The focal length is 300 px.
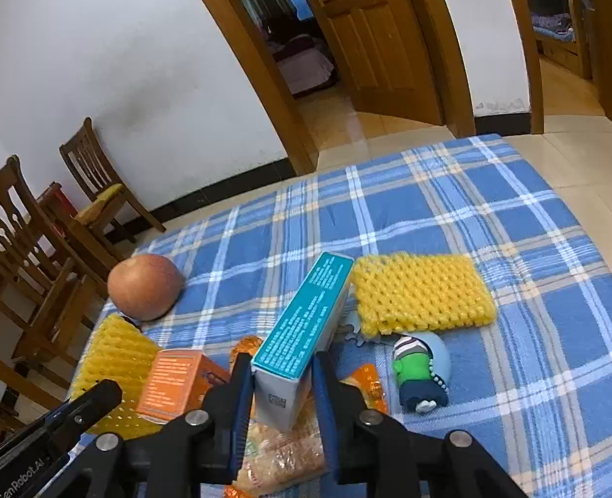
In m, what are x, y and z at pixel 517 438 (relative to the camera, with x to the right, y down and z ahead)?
(0.113, 0.091, 0.103)

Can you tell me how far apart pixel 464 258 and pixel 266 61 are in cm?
142.9

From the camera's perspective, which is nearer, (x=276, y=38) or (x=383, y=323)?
(x=383, y=323)

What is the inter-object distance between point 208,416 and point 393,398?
0.116 metres

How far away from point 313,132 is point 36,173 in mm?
2170

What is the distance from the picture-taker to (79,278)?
89.0 centimetres

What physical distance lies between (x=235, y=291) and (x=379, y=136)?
164.9 centimetres

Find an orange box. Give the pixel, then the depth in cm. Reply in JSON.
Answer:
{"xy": [177, 380], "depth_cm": 15.7}

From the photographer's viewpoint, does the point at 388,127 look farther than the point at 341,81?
No

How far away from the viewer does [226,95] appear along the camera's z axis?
132.0 cm

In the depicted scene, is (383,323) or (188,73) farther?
(188,73)

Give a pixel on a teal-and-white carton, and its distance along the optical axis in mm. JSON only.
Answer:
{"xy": [305, 326], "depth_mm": 128}

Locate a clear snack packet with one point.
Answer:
(280, 459)

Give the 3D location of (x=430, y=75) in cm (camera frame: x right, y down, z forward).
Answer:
(67.1, -93.4, 132.0)

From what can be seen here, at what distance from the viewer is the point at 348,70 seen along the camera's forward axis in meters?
1.839

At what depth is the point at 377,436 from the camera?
0.066m

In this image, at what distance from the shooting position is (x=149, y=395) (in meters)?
0.157

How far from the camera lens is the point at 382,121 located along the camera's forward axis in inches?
71.41

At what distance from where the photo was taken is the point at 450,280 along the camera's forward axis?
0.167 metres

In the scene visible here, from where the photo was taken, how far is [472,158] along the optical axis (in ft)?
0.889
